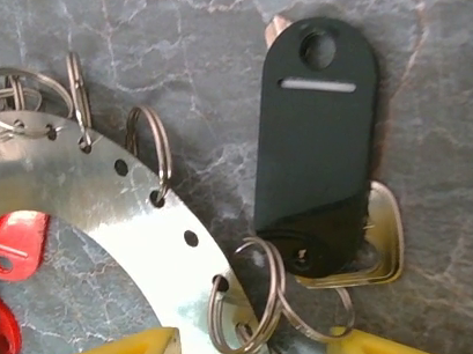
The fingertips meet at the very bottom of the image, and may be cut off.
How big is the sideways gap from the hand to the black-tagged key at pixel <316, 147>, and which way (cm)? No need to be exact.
1 right

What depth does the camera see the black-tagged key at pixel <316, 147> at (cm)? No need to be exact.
8

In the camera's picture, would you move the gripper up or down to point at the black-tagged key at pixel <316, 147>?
up

